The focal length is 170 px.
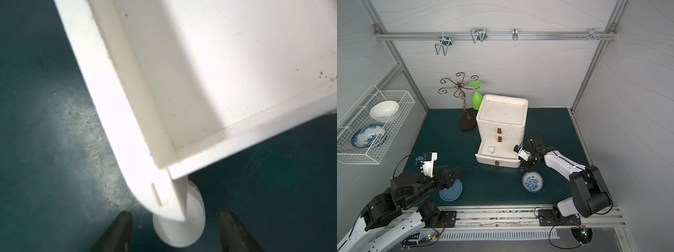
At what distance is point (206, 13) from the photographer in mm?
146

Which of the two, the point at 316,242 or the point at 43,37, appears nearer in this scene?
the point at 316,242

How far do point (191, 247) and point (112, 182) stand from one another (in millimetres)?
84

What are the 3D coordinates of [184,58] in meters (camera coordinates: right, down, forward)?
(0.014, -0.054, 0.144)

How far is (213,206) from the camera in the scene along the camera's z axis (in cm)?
13.9

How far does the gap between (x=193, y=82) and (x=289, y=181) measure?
0.11 metres

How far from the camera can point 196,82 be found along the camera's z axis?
0.466ft

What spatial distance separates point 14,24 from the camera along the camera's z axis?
0.564 ft

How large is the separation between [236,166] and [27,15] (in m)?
0.24

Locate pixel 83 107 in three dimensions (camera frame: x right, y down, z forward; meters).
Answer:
(-0.080, -0.016, 0.157)

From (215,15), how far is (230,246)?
158 millimetres

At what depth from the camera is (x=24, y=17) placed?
0.563 ft

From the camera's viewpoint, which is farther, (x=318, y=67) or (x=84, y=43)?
(x=318, y=67)

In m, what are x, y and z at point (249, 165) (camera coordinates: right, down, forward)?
(0.068, 0.031, 0.140)

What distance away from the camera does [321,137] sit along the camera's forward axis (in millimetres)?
136

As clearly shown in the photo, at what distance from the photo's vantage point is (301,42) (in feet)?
0.45

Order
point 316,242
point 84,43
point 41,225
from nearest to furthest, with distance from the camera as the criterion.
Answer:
point 84,43 < point 316,242 < point 41,225

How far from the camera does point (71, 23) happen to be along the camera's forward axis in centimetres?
6.8

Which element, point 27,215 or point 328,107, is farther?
point 27,215

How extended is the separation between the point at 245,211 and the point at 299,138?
0.07 meters

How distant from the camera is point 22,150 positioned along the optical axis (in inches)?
6.25

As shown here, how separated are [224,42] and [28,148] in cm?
20.1

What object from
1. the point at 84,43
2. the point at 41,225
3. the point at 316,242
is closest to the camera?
the point at 84,43
